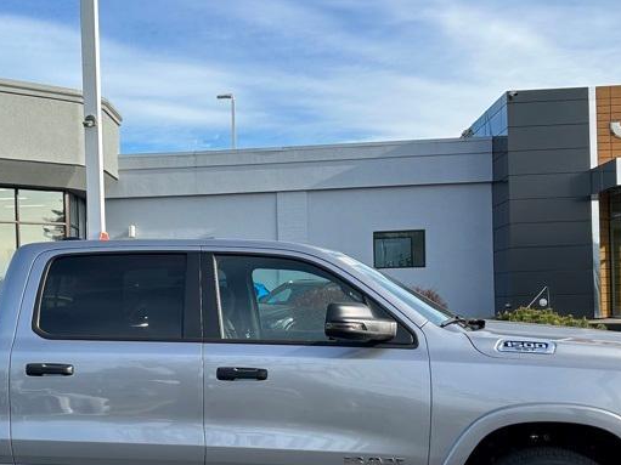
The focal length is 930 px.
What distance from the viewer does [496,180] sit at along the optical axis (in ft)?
80.8

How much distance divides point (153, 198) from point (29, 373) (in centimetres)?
2044

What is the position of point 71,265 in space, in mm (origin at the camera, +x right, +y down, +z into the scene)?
(-1331, 178, 5087)

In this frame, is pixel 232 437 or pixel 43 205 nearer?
pixel 232 437

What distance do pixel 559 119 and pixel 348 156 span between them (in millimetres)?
5133

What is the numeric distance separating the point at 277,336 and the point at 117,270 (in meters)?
0.97

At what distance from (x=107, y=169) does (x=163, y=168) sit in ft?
6.47

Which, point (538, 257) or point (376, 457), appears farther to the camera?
point (538, 257)

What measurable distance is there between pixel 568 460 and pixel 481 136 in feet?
70.8

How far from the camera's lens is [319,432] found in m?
4.68

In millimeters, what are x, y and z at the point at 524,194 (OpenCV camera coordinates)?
(5079, -866, 23477)

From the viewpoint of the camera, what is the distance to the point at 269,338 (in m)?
4.89

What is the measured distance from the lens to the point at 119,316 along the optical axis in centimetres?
496

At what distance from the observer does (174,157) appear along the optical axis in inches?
983

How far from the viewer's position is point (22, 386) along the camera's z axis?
476 cm

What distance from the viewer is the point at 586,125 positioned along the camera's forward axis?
77.2ft

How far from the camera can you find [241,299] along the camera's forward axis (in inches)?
197

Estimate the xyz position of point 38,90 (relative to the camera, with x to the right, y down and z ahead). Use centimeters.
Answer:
(-620, -326, 2100)

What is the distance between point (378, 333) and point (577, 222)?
19.9 metres

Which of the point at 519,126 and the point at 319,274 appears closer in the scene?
the point at 319,274

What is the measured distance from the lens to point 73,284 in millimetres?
5038
